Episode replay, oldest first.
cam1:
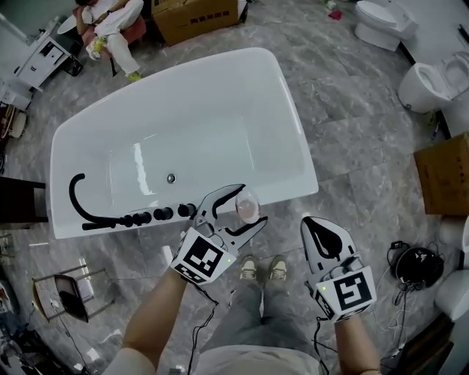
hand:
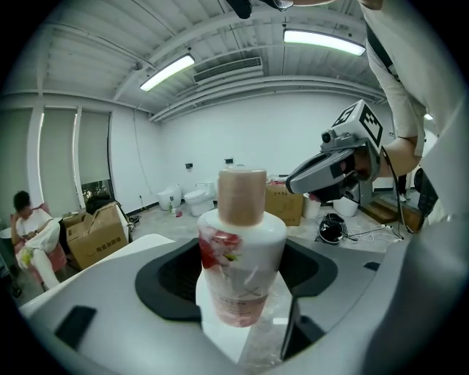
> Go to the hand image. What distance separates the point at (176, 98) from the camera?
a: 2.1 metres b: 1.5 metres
a
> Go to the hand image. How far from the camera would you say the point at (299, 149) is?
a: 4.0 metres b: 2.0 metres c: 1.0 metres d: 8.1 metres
b
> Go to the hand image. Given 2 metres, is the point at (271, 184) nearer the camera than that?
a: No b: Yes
b
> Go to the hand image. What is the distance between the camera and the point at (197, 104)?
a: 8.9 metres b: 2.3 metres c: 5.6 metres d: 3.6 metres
b
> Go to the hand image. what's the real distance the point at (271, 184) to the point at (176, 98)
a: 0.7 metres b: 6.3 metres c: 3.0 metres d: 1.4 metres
c
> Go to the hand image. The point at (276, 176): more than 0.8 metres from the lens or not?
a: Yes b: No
a
